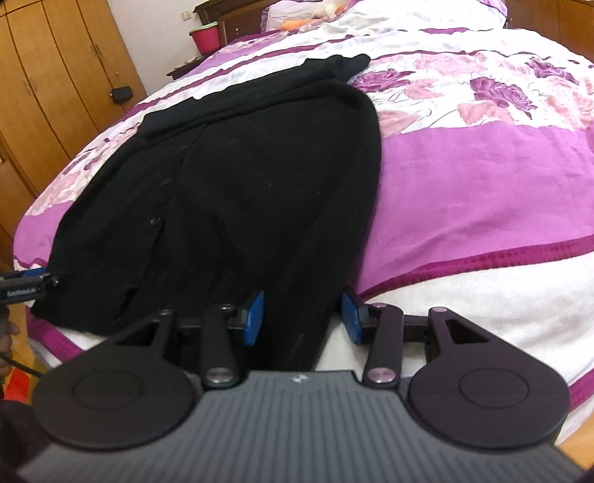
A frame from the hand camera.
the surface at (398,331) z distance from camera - 7.6cm
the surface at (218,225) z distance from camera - 20.7cm
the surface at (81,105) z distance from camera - 157.6cm
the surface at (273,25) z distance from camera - 161.2cm
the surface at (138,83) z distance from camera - 218.8cm
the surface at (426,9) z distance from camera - 62.6cm
